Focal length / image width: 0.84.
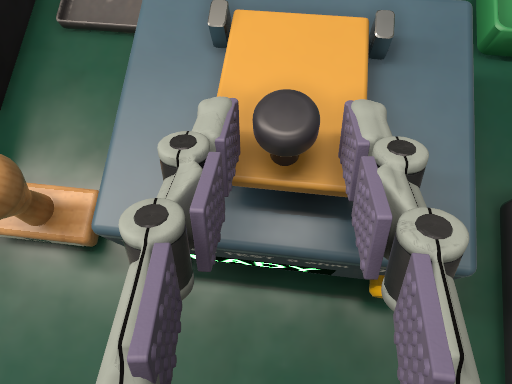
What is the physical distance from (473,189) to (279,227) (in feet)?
0.267

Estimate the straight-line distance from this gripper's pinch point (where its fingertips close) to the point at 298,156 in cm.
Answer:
2.0

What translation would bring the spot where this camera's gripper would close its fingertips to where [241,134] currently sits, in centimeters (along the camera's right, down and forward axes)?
(-1.6, -1.0, 2.6)

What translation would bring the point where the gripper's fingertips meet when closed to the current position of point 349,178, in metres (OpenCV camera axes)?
(0.018, 0.008, -0.005)

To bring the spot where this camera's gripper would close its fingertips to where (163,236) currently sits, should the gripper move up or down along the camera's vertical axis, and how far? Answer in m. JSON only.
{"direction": "down", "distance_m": 0.021}

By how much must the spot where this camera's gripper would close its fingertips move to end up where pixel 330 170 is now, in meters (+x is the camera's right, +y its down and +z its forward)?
(0.016, 0.004, 0.018)

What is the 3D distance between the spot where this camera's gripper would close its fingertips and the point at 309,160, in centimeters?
2.2

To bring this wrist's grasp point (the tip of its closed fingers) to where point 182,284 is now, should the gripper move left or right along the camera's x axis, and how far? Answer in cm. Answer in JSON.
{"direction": "left", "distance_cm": 2.9}

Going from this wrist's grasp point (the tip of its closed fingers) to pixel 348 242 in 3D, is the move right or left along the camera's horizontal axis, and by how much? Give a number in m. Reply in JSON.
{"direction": "right", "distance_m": 0.026}

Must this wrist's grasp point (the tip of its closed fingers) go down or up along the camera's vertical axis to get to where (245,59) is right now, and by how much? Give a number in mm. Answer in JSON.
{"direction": "up", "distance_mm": 43}

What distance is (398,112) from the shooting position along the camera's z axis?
0.619ft

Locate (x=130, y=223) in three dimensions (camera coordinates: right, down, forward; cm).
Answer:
(-2.8, 0.7, 9.6)

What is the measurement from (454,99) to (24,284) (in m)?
0.238

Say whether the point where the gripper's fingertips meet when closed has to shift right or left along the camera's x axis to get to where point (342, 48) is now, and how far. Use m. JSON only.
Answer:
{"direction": "right", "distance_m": 0.025}

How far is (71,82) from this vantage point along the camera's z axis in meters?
0.271

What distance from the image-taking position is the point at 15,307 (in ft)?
0.769

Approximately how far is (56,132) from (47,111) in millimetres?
16

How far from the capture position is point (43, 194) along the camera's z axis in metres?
0.229

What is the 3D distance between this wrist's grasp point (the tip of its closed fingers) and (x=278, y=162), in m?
0.019

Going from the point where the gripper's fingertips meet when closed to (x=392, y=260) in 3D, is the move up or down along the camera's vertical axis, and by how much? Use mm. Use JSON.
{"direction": "down", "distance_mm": 28}
